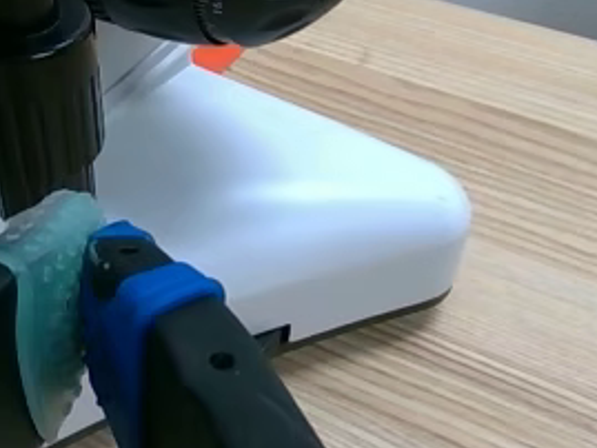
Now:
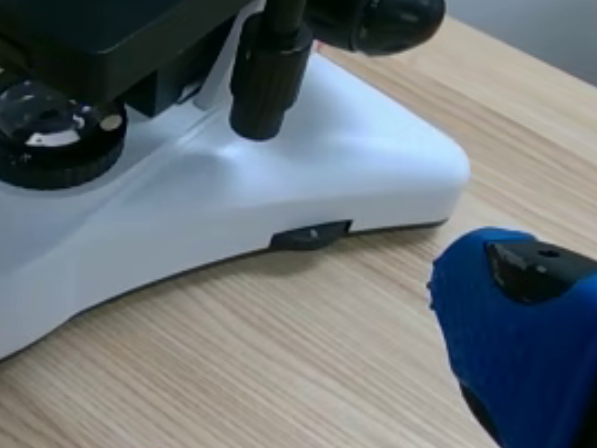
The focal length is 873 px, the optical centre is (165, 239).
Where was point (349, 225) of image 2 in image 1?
[287, 332]
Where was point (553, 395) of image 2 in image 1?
on the gripper
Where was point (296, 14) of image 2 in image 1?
out of view
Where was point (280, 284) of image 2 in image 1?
out of view
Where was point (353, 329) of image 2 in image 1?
out of view
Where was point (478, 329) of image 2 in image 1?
on the gripper
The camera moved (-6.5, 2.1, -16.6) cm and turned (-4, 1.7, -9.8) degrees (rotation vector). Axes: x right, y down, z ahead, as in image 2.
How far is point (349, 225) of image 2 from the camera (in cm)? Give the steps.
Same point in image 1: (287, 332)
Lens distortion: small
With the camera's turn undone = (287, 332) rotated by (4, -1.7, 9.8) degrees = (248, 288)
Shift in x = 248 - 349 = -101 px
Pixels from centre = 248 - 165 = 83 px
Depth = (focal length * move right - pixels from centre * move ahead) / shift = (873 * (-6.5) - 83 * (-16.6)) / (-101) = (-5674.5 - (-1377.8)) / (-101) = -4296.7 / (-101) = 42.5 cm
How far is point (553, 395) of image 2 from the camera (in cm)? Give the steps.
Same point in image 1: it moves with the camera, so can't triangulate
Estimated depth ≈ 9.5 cm
